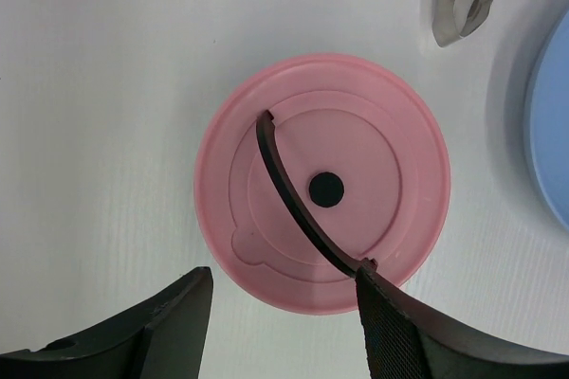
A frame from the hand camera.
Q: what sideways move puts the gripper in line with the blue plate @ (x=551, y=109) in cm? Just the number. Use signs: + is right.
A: 17.4
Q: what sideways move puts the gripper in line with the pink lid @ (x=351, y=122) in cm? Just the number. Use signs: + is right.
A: 3.2
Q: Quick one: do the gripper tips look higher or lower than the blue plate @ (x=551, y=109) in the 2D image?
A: Lower
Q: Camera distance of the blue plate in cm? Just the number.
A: 23.7
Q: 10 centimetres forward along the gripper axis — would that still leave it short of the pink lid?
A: No
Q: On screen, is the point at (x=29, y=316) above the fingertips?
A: No
